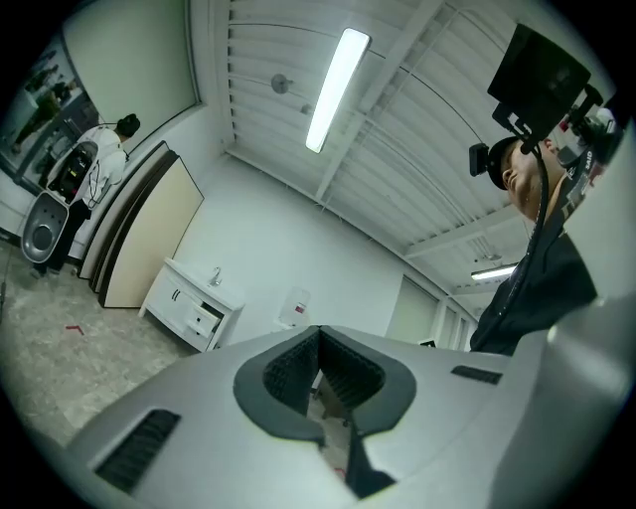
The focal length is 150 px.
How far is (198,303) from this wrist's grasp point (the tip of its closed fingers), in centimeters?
186.3

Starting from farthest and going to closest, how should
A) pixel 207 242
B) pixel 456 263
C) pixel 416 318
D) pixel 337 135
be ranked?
pixel 416 318
pixel 456 263
pixel 207 242
pixel 337 135

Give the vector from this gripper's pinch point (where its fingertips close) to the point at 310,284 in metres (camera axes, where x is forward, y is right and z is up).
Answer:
(2.125, -0.123, -0.406)

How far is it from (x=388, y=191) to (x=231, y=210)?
2.382 metres

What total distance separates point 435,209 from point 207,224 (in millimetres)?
3339

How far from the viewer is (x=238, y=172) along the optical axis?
2340 mm

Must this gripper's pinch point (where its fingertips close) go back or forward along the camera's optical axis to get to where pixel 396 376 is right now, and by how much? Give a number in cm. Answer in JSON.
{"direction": "back", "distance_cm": 5.3}

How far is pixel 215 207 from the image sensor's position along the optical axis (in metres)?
2.086

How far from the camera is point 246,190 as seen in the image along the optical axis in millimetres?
2311

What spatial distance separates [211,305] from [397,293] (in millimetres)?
2966

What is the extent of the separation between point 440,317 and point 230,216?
16.219 feet

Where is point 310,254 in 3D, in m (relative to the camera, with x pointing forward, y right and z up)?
(2.351, -0.120, -0.010)

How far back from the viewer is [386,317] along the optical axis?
8.113 ft

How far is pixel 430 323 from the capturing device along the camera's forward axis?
116.66 inches

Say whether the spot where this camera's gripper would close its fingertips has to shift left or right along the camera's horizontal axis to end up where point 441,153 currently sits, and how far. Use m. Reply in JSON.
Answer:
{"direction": "right", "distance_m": 1.274}

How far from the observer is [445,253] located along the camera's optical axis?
7.443ft

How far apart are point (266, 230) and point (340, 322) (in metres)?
1.838

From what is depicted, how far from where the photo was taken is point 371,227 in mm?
2582

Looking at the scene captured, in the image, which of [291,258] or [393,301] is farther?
[393,301]

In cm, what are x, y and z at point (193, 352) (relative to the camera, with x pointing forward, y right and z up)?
(127.9, -146.8, -115.6)

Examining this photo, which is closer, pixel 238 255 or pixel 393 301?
pixel 238 255

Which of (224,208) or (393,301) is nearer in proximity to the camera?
(224,208)

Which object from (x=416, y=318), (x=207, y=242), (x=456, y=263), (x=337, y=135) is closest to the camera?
(x=337, y=135)

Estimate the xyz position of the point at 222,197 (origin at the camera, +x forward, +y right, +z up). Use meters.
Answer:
(2.155, -1.582, 0.941)

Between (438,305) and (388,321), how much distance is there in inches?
76.29

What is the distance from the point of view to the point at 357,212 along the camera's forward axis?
2.571 m

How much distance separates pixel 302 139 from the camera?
1777 mm
